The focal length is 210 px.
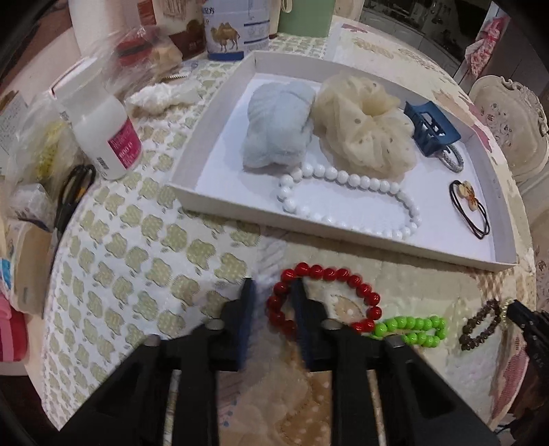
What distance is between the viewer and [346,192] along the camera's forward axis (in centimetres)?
15.1

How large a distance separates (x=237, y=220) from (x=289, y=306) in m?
0.07

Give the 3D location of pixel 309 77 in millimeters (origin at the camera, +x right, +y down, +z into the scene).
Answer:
(42, -186, 206)

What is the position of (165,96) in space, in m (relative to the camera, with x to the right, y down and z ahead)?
(-0.110, -0.134, 0.160)

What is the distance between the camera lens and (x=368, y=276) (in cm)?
13.2

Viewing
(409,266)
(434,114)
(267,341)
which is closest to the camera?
(267,341)

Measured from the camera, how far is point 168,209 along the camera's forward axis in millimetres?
141

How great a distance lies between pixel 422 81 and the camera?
0.903 feet

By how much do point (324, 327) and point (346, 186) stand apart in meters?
0.11

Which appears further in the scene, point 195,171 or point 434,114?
point 434,114

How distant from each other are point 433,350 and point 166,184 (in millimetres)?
252

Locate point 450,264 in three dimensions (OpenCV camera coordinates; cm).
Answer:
(15.6, 3.0, 13.7)

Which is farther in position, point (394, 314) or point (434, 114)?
point (434, 114)

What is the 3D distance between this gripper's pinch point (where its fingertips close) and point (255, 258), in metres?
0.02

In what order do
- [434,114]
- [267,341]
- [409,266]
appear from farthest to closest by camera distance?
1. [434,114]
2. [409,266]
3. [267,341]

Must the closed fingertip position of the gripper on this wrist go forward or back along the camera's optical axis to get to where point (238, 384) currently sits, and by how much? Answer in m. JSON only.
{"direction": "back", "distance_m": 0.027}

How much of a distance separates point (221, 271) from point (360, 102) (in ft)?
0.61

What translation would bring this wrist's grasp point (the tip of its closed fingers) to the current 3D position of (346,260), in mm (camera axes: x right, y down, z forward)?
(49, -14, 5)

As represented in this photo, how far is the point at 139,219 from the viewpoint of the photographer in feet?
0.45

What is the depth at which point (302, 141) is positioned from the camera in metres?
0.13

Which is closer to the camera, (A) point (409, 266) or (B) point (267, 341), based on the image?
(B) point (267, 341)

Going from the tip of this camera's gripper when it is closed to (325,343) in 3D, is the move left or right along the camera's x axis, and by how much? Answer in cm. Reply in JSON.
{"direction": "right", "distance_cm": 2.0}

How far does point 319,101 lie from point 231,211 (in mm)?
110

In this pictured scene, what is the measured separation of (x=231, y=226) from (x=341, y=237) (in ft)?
0.23

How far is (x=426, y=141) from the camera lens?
0.16 m

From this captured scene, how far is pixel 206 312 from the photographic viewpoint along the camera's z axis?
0.390 ft

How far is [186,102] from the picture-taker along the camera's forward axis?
17.8cm
